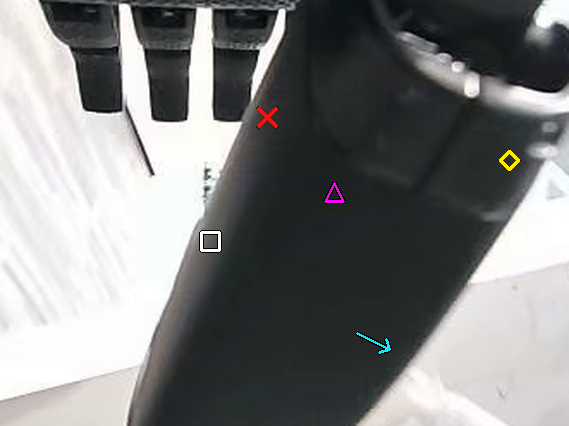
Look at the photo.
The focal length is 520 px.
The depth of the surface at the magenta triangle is 0.069 m.
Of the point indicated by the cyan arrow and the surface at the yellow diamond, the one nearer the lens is the surface at the yellow diamond.
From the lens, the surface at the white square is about 0.081 m away.
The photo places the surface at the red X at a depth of 0.069 m.
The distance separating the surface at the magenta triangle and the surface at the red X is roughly 0.013 m.
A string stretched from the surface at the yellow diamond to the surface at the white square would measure 0.043 m.
